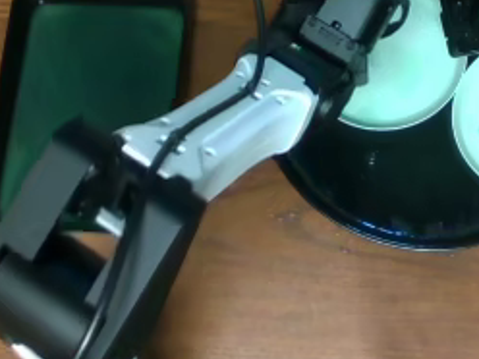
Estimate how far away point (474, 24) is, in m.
0.860
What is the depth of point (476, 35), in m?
0.860
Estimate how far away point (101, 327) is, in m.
0.461
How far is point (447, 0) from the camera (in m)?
0.857
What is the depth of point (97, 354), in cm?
45.3
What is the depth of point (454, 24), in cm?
85.6
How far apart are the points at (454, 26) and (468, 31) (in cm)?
1.5
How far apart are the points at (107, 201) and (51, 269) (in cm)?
4.8
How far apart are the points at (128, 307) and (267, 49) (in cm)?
24.7
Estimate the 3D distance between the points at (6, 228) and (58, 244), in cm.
3.1
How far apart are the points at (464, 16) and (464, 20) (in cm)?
0.4
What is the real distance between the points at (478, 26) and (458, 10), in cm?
2.4
